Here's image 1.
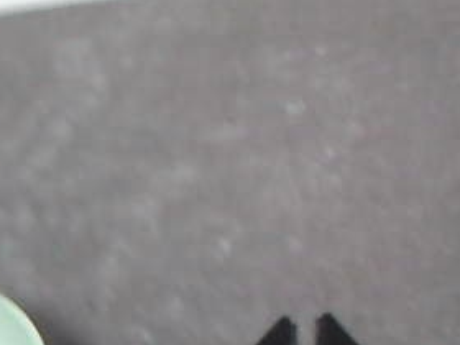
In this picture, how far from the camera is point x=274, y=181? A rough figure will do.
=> The camera is 16 in from point x=274, y=181.
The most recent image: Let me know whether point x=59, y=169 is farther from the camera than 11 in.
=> Yes.
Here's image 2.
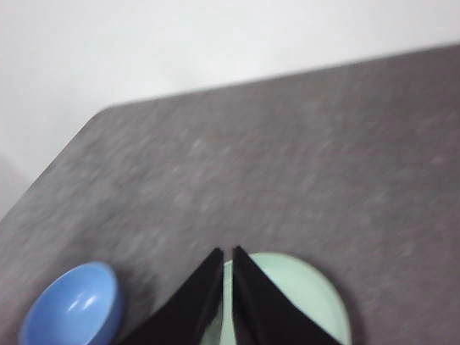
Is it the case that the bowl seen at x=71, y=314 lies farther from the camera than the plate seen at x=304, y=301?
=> Yes.
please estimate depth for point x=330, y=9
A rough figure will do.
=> Point x=330, y=9 sits about 26 in away.
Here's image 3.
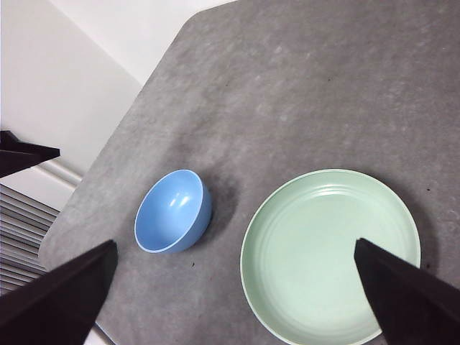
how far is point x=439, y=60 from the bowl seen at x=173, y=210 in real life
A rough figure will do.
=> Estimated: 17 in.
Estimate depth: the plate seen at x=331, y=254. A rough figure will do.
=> Around 14 in.
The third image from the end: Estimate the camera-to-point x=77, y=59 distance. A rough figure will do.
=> 24 in.
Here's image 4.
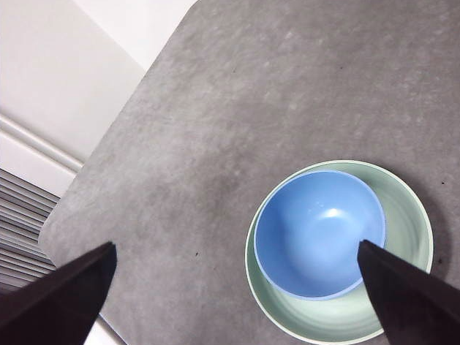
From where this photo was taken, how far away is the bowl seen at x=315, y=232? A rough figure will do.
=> It's 15 in away.
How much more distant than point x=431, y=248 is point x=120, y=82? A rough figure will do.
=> Around 45 in, I think.
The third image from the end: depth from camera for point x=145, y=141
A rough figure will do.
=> Maybe 32 in.
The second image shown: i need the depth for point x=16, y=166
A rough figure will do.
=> Around 57 in.
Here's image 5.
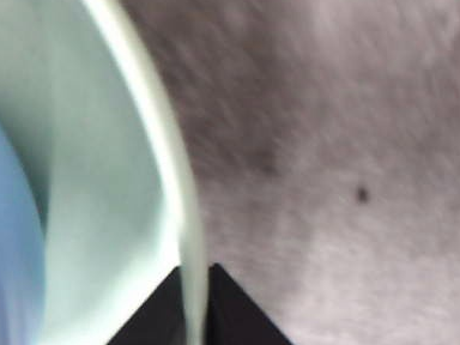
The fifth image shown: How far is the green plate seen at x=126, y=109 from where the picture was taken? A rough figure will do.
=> The depth is 5 in.
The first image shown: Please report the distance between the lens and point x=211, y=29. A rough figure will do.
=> Around 24 in.
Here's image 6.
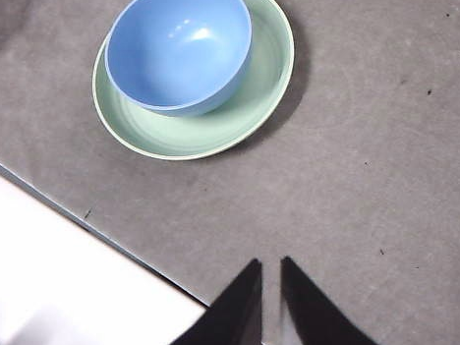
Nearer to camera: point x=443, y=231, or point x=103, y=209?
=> Pretty sure it's point x=443, y=231.
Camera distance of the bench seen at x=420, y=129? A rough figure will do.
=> The depth is 15 in.
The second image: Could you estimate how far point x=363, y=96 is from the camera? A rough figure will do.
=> Approximately 25 in.
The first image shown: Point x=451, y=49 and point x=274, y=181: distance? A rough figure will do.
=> I'd say 7 in.
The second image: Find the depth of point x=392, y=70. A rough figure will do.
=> Point x=392, y=70 sits about 26 in away.
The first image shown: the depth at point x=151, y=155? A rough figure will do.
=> 18 in.
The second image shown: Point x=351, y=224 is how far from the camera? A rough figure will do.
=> 18 in.
